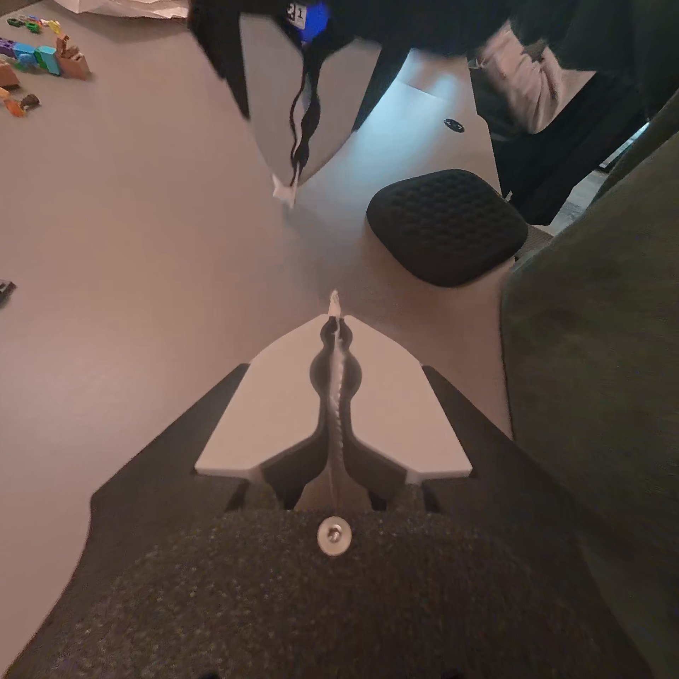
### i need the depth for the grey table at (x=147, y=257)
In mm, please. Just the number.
200

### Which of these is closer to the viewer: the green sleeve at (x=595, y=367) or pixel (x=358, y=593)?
pixel (x=358, y=593)

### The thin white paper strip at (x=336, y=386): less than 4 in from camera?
no

